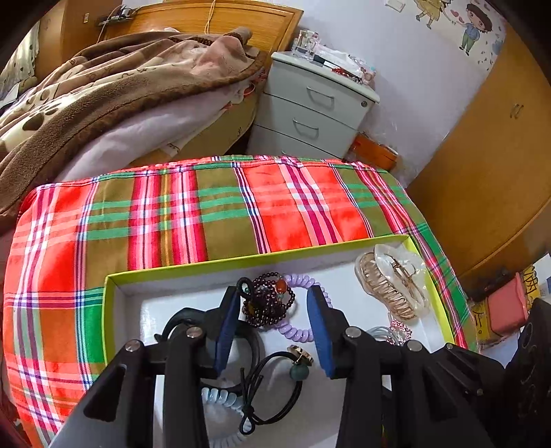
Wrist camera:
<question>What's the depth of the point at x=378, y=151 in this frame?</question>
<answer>Around 911mm.</answer>
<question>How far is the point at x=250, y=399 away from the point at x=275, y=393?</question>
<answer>Around 32mm.</answer>
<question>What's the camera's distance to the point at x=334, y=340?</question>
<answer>Around 75mm.</answer>
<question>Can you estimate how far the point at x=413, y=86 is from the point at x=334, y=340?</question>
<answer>Around 1317mm.</answer>
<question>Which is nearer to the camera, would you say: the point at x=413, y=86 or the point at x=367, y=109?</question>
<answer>The point at x=367, y=109.</answer>
